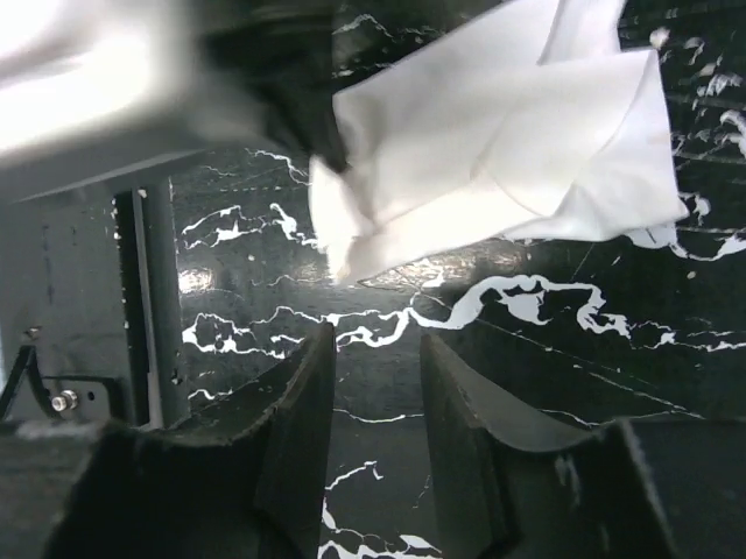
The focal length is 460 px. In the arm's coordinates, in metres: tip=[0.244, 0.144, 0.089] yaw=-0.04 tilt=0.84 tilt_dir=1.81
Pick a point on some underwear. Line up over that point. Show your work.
Underwear: at (514, 141)
Where the gripper would land: (423, 312)
Gap right in the image ≈ 0.043 m
Gap up in the image ≈ 0.078 m
Image right, in the arm's axes = (cos(yaw), sin(yaw)) = (cos(-0.04), sin(-0.04)) = (0.999, -0.040)
Image up, in the arm's axes = (-sin(yaw), cos(yaw)) = (0.040, 0.999)
Move = gap right × image right + gap up × image up = 0.043 × (0.999, -0.040) + 0.078 × (0.040, 0.999) = (0.046, 0.076) m
New position = tip + move = (0.244, 0.144) + (0.046, 0.076) = (0.290, 0.220) m
Length of the move = √(0.046² + 0.076²) = 0.089 m
Already lined up (within 0.02 m)? 0.089 ≥ 0.02, so no
